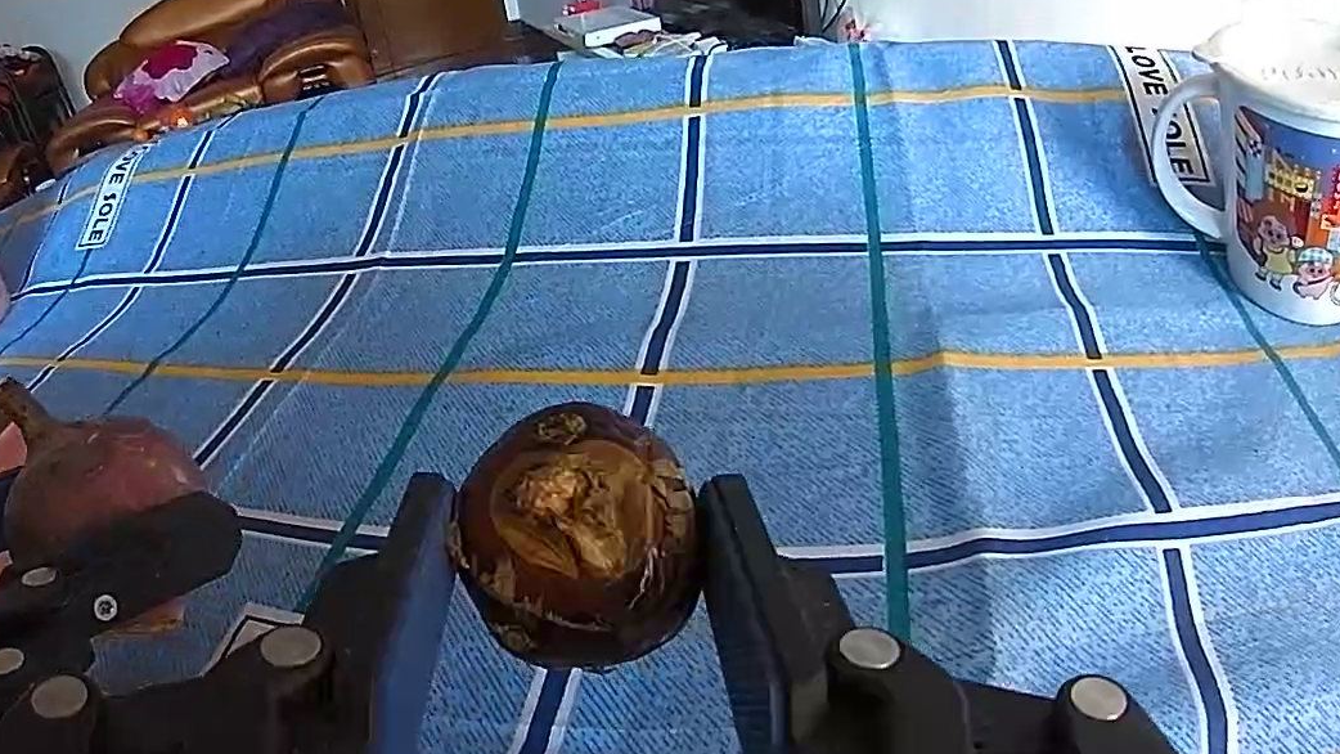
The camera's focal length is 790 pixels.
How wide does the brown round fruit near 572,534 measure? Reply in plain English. Around 3.5 cm, I'd say.
